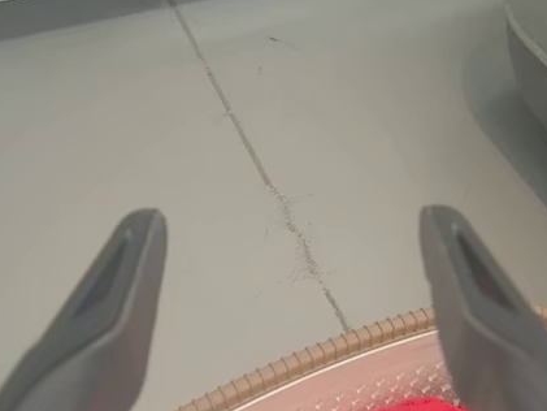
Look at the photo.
the white perforated basket seen at (307,362) camera distance	30.5cm
the surface at (351,102) distance to camera	64.0cm
the surface at (18,11) camera distance	68.1cm
the surface at (354,7) / the white perforated basket seen at (307,362) distance	53.4cm
